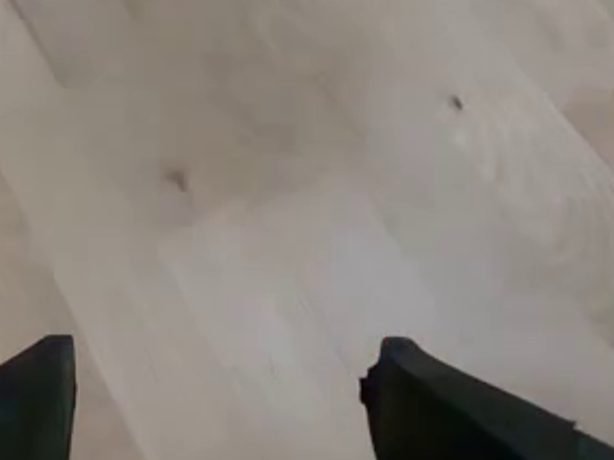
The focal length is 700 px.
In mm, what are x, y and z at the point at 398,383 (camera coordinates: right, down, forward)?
(12, 21, 98)

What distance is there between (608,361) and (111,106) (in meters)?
0.244

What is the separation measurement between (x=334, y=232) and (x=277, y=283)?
34mm

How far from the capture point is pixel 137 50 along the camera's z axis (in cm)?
34.5

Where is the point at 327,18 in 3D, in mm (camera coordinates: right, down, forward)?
(8, -104, 353)

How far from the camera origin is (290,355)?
11.91 inches

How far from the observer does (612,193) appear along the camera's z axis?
0.329 meters

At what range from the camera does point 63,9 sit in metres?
0.352

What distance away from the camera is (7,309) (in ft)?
0.993

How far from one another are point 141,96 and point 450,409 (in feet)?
0.932

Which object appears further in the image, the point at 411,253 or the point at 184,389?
the point at 411,253

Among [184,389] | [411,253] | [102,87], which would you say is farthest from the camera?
[102,87]

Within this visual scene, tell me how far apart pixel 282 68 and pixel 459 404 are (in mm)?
279

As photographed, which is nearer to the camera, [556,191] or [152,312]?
[152,312]

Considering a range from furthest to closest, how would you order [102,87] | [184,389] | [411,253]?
[102,87] > [411,253] > [184,389]

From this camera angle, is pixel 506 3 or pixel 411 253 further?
pixel 506 3

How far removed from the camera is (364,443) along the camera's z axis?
293 mm

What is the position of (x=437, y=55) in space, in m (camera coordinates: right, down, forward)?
(0.059, -0.082, 0.348)

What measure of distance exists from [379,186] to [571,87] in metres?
0.098

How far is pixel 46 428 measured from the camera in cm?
7.9

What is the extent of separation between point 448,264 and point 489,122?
0.230 ft

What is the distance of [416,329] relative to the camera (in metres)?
0.308

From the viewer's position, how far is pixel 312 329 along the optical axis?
0.306m
